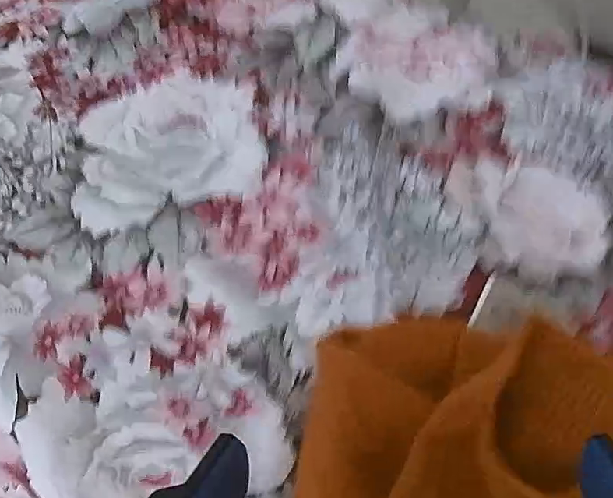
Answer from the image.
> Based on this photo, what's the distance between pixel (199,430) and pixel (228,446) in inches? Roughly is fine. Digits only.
3
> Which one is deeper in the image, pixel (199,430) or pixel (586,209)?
pixel (586,209)
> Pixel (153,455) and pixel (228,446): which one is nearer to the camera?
pixel (228,446)
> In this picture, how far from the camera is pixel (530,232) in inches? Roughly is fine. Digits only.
8
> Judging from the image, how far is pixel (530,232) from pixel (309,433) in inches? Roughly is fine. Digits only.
5
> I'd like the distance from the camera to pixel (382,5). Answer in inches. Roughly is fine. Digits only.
11
